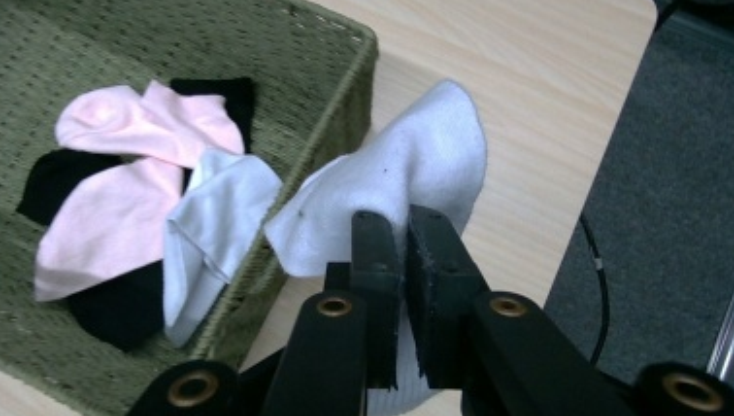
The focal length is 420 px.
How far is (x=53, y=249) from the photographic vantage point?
0.302 m

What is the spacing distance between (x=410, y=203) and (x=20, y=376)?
229mm

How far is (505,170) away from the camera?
1.168 ft

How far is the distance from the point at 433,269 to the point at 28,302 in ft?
1.178

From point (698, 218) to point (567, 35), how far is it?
844mm

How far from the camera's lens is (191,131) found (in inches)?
13.35

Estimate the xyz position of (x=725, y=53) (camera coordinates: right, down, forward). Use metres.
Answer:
(0.871, -0.376, 1.045)

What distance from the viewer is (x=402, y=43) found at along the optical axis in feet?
1.245

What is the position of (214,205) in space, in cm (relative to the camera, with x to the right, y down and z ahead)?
(-11.0, -0.2, 30.1)

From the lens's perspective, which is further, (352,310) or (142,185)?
(142,185)

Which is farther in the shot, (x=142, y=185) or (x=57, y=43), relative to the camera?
(x=57, y=43)

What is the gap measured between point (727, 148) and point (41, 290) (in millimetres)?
1305

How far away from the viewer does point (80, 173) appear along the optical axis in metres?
0.337

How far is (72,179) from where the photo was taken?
0.337 meters

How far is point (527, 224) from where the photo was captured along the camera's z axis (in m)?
0.347

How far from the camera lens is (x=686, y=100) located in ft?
3.358

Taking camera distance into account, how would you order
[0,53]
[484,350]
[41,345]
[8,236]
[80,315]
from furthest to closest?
[0,53] > [8,236] > [80,315] > [41,345] > [484,350]

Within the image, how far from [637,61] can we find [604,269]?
27.61 inches

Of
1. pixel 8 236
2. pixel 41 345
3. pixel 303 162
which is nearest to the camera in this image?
pixel 303 162

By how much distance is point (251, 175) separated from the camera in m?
0.314

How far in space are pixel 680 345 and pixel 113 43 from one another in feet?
3.780

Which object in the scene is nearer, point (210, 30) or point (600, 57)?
point (210, 30)

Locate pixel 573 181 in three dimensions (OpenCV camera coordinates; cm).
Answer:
(17.2, -2.2, 35.4)
